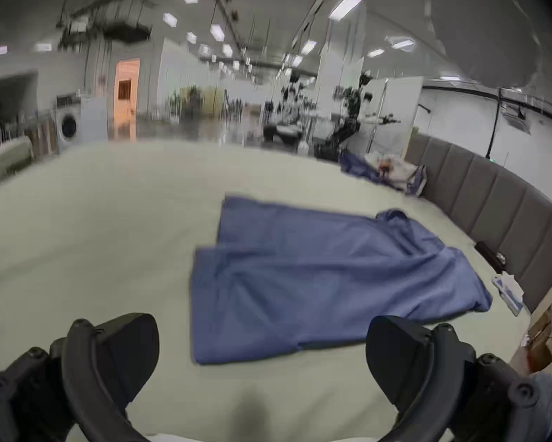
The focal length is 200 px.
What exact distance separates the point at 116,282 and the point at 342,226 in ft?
1.121

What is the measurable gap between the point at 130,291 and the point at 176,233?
0.314 feet

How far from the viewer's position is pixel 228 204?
30.7 cm

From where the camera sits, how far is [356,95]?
84.22 inches

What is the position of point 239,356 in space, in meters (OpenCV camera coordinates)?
(-0.027, 0.107, 0.133)

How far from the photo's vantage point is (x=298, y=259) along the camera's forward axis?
0.812 feet

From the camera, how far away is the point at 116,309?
0.126 metres

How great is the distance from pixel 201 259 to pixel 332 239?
7.75 inches

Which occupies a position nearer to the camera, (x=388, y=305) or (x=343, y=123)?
(x=388, y=305)

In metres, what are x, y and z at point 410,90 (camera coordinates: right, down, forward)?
(1.909, -1.811, 2.009)

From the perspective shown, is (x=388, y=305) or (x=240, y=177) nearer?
(x=388, y=305)

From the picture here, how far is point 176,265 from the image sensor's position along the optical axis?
18.8 centimetres

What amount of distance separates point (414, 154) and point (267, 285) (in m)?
1.197

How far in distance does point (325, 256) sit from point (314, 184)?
0.255 meters

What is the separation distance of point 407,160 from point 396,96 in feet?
7.879

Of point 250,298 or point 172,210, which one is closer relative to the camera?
point 250,298

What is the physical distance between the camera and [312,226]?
0.319 meters

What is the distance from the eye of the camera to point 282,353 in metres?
0.145

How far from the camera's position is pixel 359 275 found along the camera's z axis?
0.253m

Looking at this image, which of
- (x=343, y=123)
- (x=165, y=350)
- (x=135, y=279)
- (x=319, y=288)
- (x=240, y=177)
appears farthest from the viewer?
(x=343, y=123)

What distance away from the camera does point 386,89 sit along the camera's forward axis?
2532 mm

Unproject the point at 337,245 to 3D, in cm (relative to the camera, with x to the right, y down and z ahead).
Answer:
(9.3, 3.7, 29.4)

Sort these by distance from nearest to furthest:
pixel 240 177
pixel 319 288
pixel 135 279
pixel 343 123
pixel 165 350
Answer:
pixel 165 350 → pixel 135 279 → pixel 319 288 → pixel 240 177 → pixel 343 123
